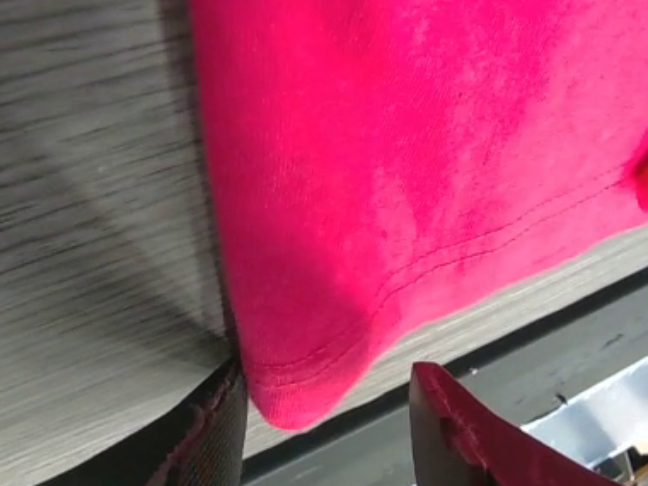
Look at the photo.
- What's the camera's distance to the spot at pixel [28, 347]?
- 0.108 m
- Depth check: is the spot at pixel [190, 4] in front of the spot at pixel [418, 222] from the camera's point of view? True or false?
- true
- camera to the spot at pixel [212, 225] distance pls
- 0.109 m
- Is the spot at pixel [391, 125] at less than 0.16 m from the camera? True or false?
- true
